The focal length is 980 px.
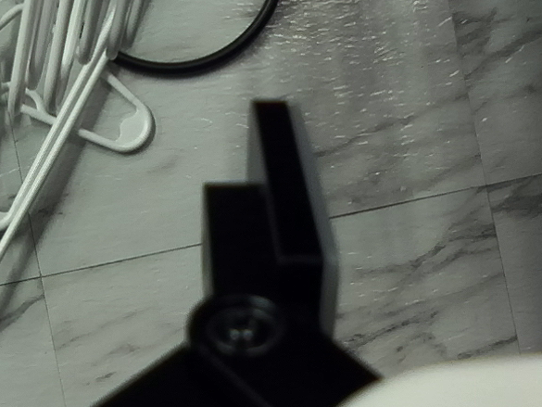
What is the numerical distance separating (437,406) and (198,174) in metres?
0.577

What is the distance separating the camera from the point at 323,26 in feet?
2.195

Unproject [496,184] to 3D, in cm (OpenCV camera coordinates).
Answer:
(15.2, -1.3, 69.4)

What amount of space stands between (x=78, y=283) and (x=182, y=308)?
0.231 ft

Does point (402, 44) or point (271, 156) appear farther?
point (402, 44)

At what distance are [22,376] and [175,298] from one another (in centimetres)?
11.0

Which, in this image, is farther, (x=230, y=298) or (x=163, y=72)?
(x=163, y=72)

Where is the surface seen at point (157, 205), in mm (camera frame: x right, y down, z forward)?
(-75, 1, 643)

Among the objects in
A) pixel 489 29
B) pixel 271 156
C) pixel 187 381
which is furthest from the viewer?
pixel 489 29

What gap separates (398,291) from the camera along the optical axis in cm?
67.8

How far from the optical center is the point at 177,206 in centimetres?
64.6

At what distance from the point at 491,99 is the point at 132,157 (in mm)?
250

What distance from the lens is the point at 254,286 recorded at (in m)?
0.114

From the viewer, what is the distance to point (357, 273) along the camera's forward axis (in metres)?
0.672

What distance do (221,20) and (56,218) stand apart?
0.562 ft

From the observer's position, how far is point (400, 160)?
0.680 meters

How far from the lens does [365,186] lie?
674 millimetres

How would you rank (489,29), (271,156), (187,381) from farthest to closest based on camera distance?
1. (489,29)
2. (271,156)
3. (187,381)

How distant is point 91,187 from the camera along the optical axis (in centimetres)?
63.4

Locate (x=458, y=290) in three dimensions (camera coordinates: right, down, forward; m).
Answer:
(0.124, 0.058, 0.687)

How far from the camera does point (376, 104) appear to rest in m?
0.676
